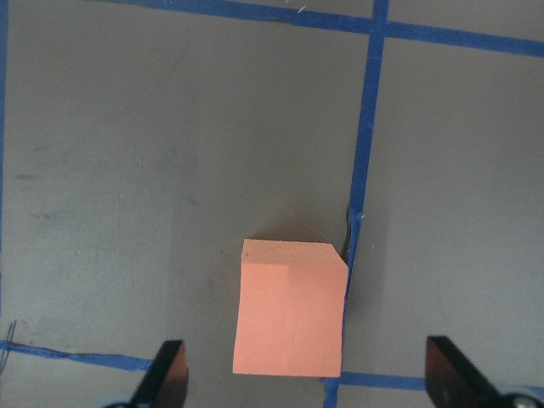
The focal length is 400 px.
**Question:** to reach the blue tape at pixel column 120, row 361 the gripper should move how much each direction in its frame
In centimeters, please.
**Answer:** left 11.9, down 6.2, forward 10.6

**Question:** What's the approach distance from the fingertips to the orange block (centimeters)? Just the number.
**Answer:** 4.9

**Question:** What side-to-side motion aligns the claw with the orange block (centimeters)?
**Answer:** left 0.2

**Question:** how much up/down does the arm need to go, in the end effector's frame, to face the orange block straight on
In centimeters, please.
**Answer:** up 1.3

